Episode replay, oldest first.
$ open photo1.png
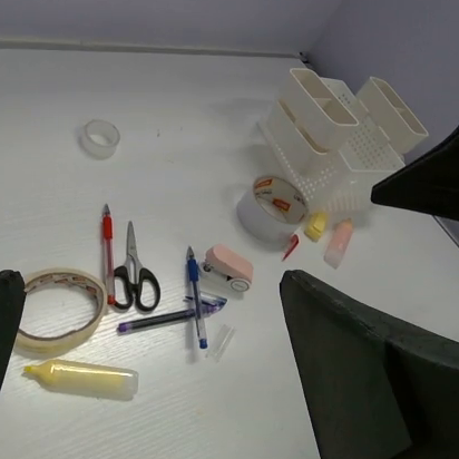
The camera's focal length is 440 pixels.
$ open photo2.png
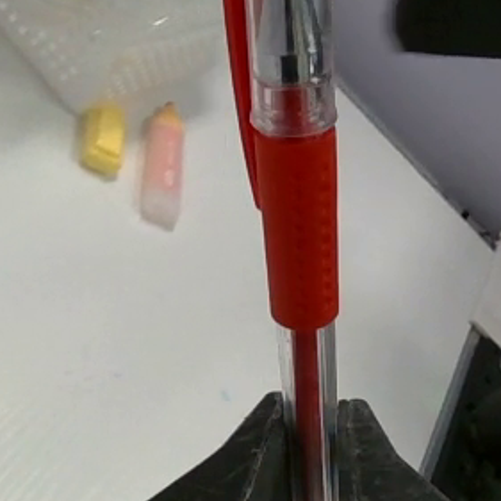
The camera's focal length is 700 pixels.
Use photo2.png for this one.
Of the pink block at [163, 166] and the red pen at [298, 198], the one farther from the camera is the pink block.
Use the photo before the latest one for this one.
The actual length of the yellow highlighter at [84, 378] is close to 4.0 inches.
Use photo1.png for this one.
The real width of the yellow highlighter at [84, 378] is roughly 1.1 inches.
